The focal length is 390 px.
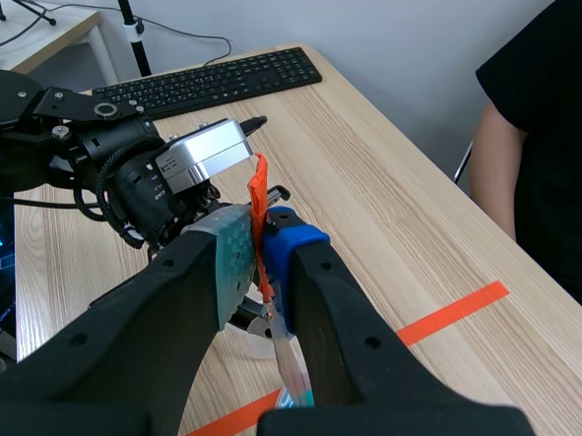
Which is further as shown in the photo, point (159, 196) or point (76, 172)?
point (76, 172)

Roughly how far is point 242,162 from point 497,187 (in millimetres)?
432

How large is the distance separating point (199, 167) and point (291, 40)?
2.499 ft

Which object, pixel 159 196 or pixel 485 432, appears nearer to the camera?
pixel 485 432

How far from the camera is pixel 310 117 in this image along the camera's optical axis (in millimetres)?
694

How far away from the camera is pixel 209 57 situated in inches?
38.20

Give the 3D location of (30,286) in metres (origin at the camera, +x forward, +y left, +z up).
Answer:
(0.482, 0.327, -0.086)

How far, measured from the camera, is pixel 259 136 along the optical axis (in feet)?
2.174

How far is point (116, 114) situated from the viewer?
0.935ft

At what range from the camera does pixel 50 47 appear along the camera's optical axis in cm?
87.1

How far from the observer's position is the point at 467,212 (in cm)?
55.2

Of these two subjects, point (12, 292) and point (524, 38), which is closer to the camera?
point (524, 38)

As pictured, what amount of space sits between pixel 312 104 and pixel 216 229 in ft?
2.142

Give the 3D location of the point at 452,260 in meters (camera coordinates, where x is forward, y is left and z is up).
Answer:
(0.499, -0.211, -0.055)

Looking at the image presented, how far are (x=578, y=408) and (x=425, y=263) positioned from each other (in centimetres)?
21.2

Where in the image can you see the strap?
[258,189]

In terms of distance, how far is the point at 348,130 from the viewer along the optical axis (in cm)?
67.1

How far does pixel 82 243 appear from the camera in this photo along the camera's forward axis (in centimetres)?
52.3

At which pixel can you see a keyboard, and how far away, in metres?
[217,77], 0.752 metres
